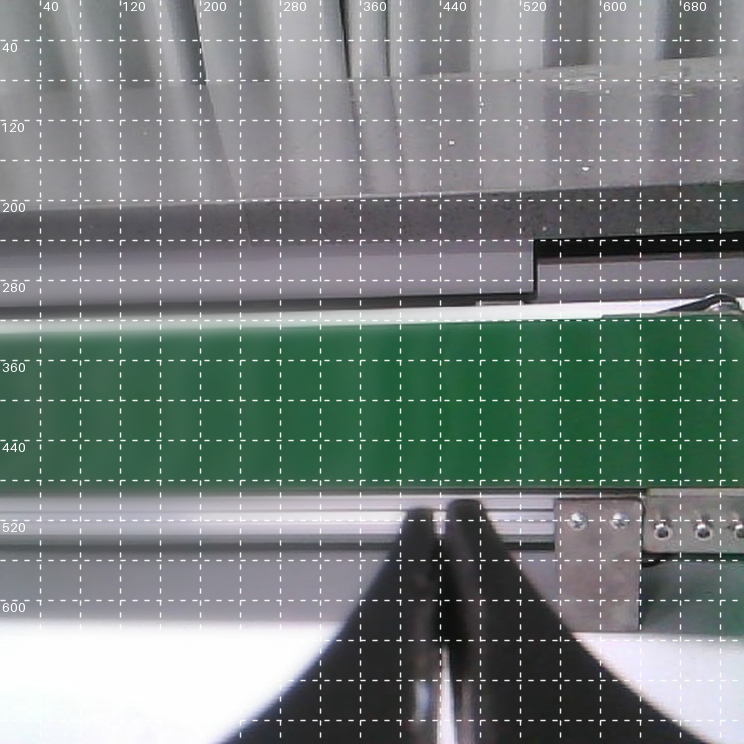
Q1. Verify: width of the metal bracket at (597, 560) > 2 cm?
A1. Yes

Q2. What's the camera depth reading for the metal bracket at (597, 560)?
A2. Relative to the camera, the metal bracket at (597, 560) sits at a depth of 29.7 cm.

